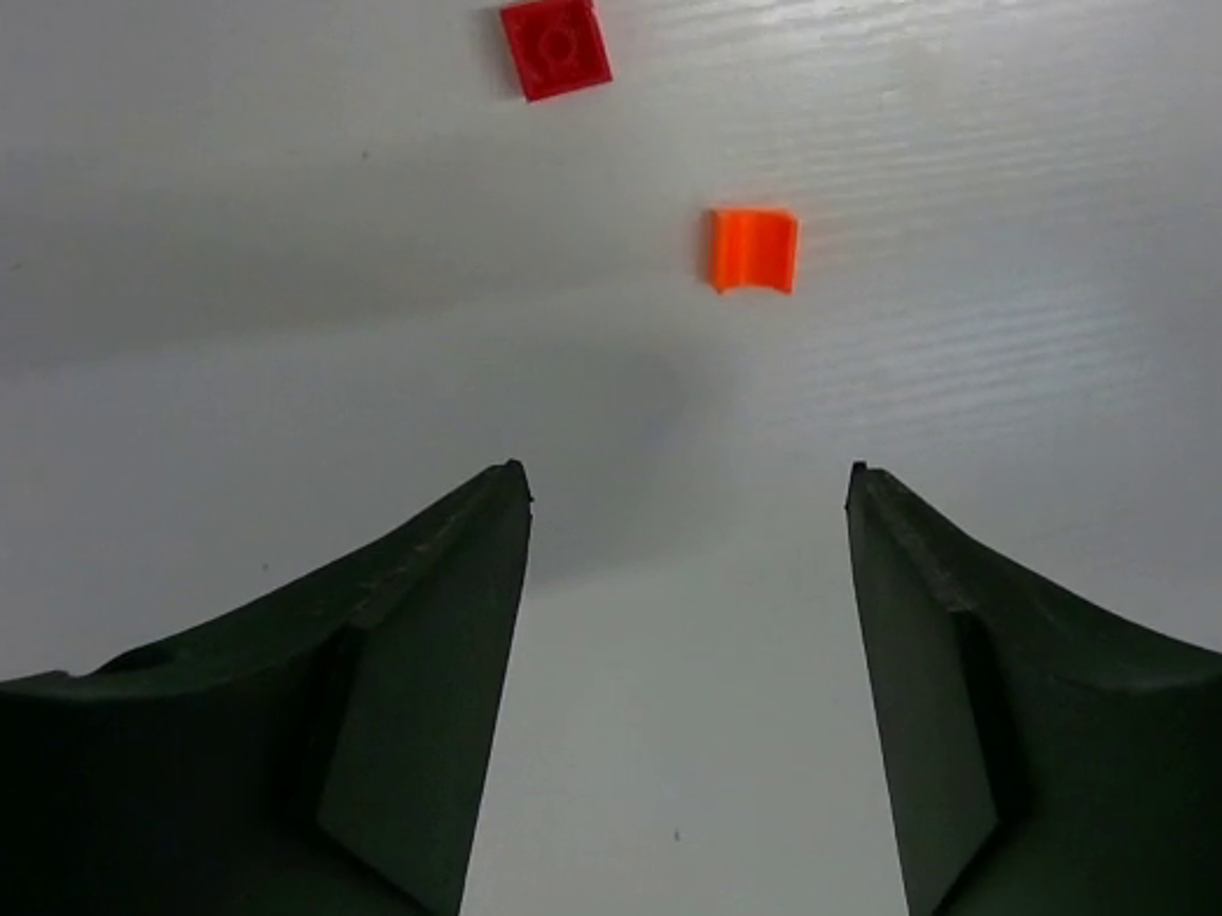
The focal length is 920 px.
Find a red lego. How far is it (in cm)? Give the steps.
Location: (554, 33)
Opposite edges: (511, 57), (599, 33)
Apparent size = √((599 − 511)² + (57 − 33)²) = 91 px
Real size ≈ 1.6 cm
Distance from the camera = focal length × real size ÷ apparent size = 920 × 1.6 ÷ 91 = 16.2 cm
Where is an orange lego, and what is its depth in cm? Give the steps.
Location: (755, 241)
Opposite edges: (711, 251), (795, 251)
Apparent size = 795 − 711 = 84 px
Real size ≈ 1.7 cm
Distance from the camera = focal length × real size ÷ apparent size = 920 × 1.7 ÷ 84 = 18.6 cm
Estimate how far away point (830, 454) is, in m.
0.21
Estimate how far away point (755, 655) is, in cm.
23.1
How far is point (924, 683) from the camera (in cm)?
9.5
